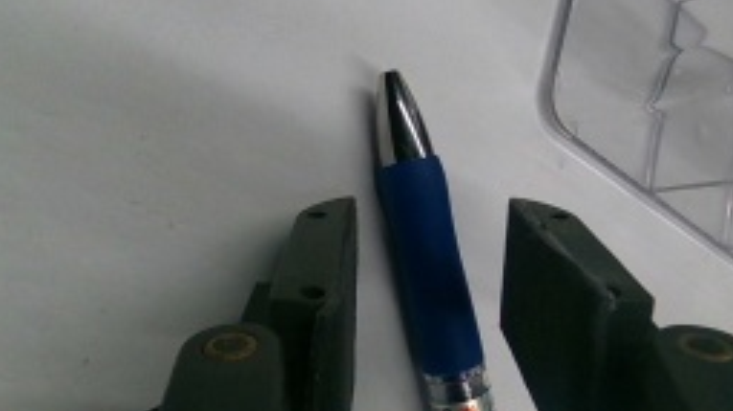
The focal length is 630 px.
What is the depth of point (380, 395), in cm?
11.5
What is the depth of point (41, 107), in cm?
8.5
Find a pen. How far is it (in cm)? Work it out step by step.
Position in the image: (441, 320)
Endpoints: (410, 341), (478, 327)
Size in the image = sqrt((478 - 410)^2 + (341 - 327)^2) = 69 px
True size ≈ 1.3 cm
Distance from the camera = focal length * true size / size in the image = 630 * 1.3 / 69 = 11.9 cm
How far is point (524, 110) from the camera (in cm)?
13.9
